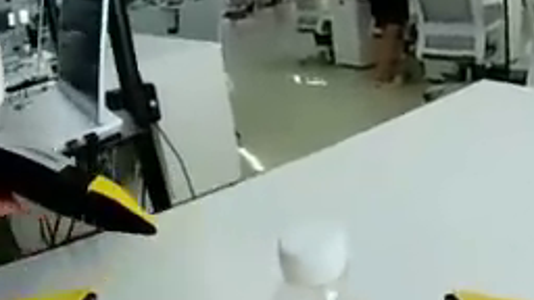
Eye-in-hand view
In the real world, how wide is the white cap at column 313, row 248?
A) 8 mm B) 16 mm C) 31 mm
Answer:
C
